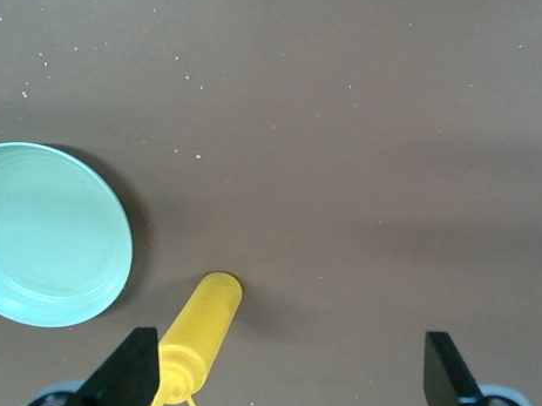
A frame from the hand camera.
Q1. gripper-frame offset to the yellow squeeze bottle (cm)? Digits only. Use signs: + is right and down and forward.
A1. -9.7, 9.8, 19.2

Q2. how much further does the gripper need to advance to be level with the mint-green plate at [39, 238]
Report lengths in cm. Digits only.
A2. 31.0

Q3. How far left/right must the TCP travel to sit in line with the mint-green plate (cm)? Digits only. Use signs: + is right.
A3. -28.8

